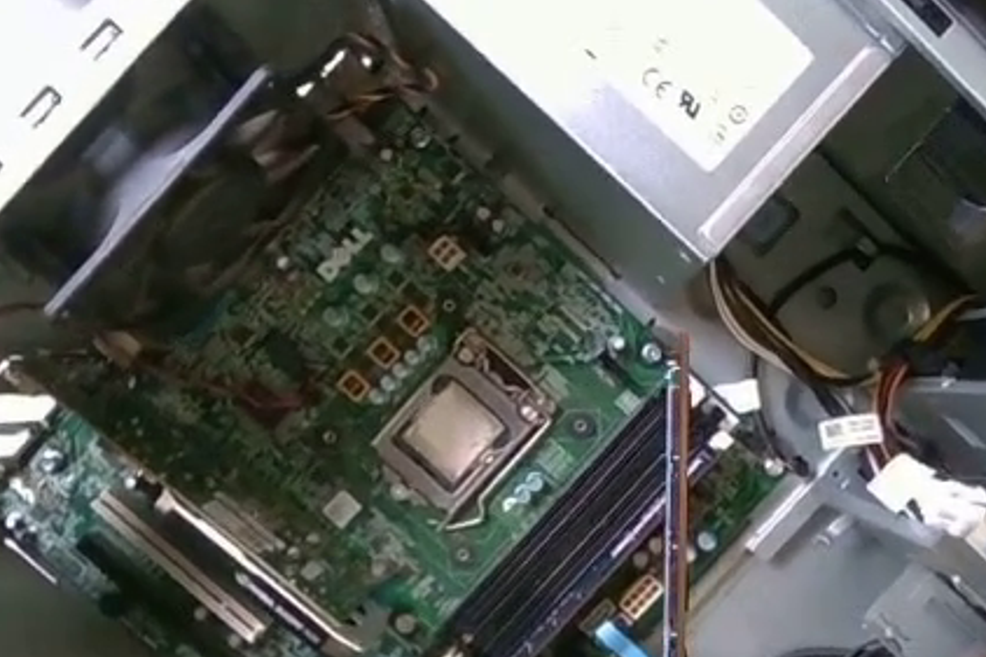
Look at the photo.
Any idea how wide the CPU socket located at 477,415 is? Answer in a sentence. Edge to edge, the CPU socket located at 477,415 spans 2.6 in.
